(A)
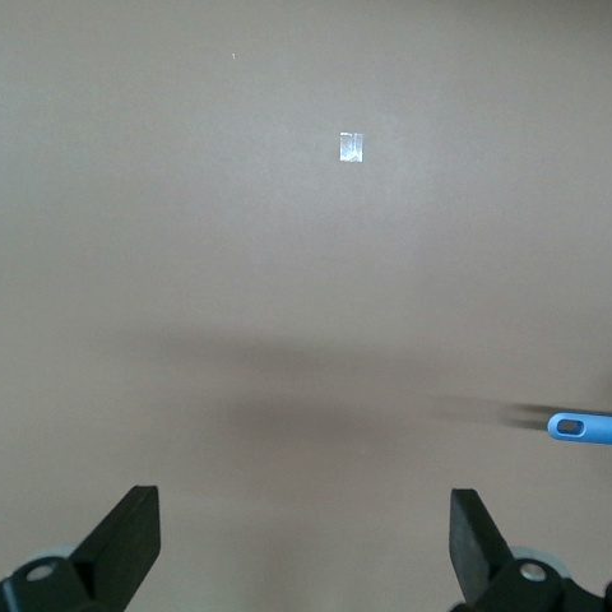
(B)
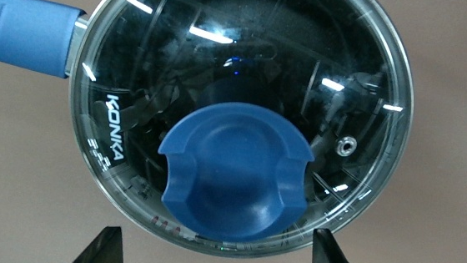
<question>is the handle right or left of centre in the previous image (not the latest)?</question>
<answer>right</answer>
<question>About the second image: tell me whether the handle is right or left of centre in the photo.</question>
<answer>left</answer>
